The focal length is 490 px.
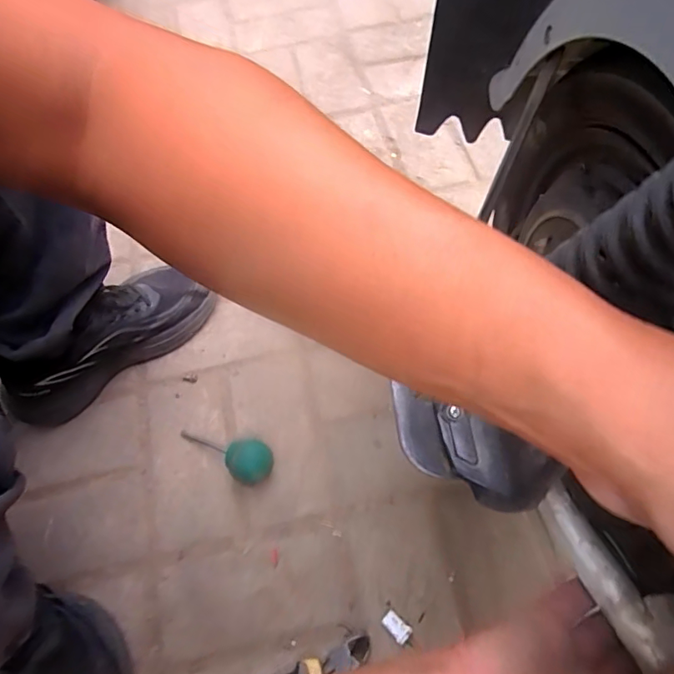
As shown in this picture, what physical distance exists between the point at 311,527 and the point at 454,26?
48.6cm

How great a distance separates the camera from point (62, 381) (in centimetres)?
54.3

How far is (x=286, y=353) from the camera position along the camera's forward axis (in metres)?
0.596

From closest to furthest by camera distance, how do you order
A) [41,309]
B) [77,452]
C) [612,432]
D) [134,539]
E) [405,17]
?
[612,432] → [41,309] → [134,539] → [77,452] → [405,17]

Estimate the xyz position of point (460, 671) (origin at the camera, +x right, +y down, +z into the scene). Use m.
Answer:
(0.059, 0.160, 0.233)

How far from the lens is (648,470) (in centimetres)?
11.9

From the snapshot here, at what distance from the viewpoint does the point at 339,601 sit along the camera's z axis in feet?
1.592

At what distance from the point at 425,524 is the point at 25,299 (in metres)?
0.452

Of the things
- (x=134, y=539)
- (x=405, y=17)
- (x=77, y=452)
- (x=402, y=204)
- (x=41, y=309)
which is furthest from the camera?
(x=405, y=17)

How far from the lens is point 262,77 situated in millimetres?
191

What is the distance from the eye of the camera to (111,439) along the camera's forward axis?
0.579m

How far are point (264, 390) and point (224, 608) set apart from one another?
0.757 ft

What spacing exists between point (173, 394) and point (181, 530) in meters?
0.155

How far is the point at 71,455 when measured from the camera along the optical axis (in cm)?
57.6

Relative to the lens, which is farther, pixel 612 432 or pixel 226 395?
pixel 226 395

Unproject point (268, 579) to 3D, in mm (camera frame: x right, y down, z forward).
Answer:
(-70, 247, 497)

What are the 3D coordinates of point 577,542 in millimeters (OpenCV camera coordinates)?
(127, 108, 256)

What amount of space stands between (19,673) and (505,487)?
0.442 m

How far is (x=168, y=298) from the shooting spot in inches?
22.87

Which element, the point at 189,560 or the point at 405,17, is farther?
the point at 405,17

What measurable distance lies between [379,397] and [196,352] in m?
0.240

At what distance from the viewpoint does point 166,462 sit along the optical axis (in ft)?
1.817

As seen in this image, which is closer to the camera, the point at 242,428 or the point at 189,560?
the point at 189,560
